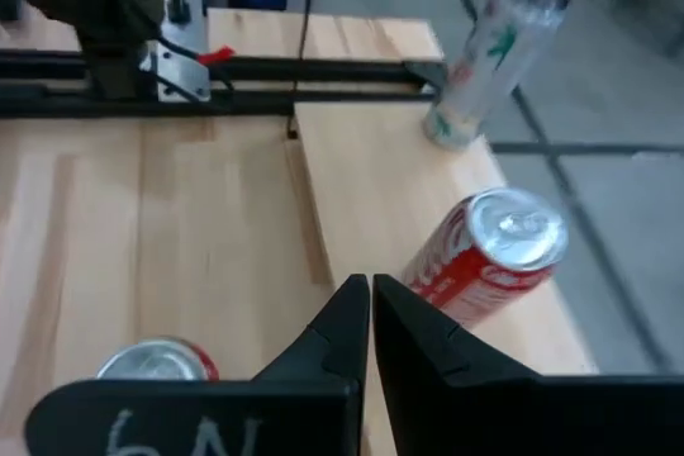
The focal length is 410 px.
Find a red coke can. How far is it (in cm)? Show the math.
Location: (494, 248)
Edges: (444, 218), (531, 288)
Size in pixels = √((531 - 444)² + (288 - 218)²) = 112 px
Physical size ≈ 6.0 cm
Distance = focal length × physical size / size in pixels = 410 × 6.0 / 112 = 22.0 cm
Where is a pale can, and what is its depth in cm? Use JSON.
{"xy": [165, 359], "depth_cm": 19.9}
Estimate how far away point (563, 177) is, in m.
1.741
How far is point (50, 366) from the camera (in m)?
0.292
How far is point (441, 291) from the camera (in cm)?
25.3
